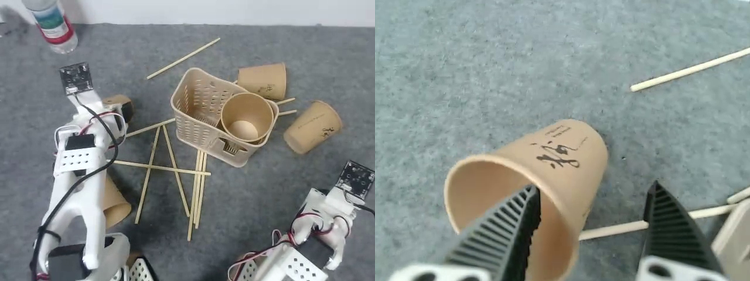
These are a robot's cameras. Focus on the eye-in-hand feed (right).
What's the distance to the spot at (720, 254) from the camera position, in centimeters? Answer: 20.3cm.
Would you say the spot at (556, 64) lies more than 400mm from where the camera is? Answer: No.
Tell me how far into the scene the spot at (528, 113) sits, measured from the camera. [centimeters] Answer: It's about 23.3cm away.
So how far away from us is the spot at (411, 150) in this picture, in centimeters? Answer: I'd estimate 21.3cm.
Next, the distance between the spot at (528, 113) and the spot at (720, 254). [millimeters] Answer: Roughly 185mm.
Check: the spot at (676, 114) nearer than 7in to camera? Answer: No.
